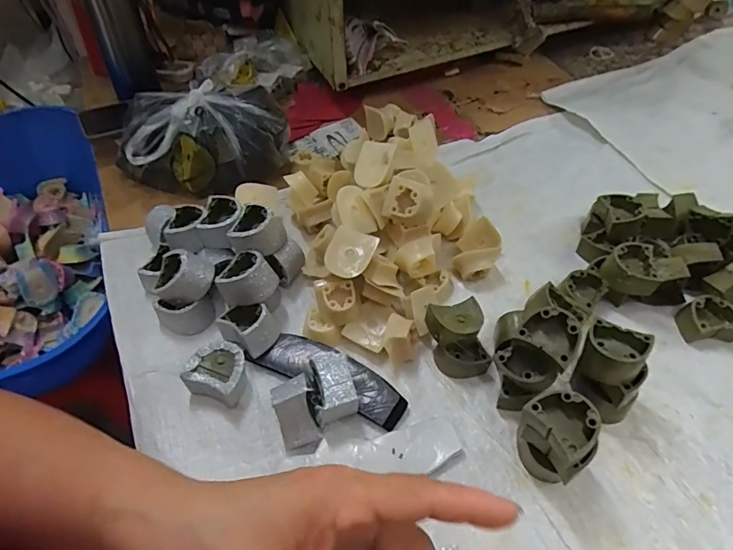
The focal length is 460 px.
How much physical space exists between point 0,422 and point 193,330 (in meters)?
0.216

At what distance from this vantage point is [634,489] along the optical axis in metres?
0.361

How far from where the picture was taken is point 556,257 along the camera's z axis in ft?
1.701

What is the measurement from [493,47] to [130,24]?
0.555m

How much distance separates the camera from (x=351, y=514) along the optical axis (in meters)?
0.188

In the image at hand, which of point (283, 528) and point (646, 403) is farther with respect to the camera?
point (646, 403)

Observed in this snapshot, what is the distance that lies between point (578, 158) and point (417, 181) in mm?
291

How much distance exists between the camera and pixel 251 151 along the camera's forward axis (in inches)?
21.71

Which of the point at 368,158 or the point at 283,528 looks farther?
the point at 368,158

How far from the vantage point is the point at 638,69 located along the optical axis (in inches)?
29.85

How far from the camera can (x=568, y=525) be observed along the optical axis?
0.345 meters

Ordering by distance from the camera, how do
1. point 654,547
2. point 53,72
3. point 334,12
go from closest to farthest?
point 654,547 < point 334,12 < point 53,72

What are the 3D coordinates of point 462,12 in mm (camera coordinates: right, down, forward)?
(165, -454, 801)

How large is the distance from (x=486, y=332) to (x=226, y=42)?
2.037 ft

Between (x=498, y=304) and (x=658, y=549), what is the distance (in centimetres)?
22.9

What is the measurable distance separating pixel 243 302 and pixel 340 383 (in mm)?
136

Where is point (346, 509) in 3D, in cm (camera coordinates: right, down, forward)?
(-0.8, 9.6, 18.8)

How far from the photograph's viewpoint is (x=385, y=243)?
502 millimetres

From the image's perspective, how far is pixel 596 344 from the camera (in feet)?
1.183

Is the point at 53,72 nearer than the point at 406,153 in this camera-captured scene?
No

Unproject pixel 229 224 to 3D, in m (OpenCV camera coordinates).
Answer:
(-0.135, -0.049, 0.452)

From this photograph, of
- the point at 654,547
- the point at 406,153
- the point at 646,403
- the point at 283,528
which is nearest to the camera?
the point at 283,528

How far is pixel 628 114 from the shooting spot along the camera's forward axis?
665mm
